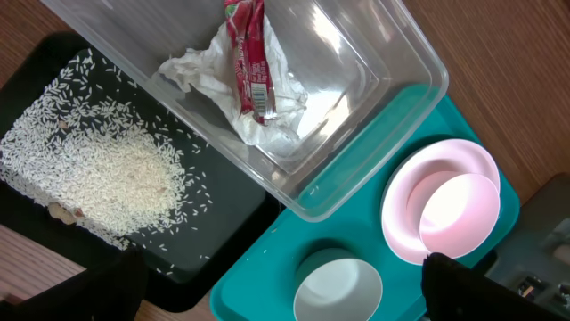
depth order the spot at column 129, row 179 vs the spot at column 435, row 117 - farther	The spot at column 435, row 117.
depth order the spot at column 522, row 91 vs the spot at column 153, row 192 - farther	The spot at column 522, row 91.
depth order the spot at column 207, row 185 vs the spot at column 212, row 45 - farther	The spot at column 207, row 185.
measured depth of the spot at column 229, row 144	29.3 centimeters.
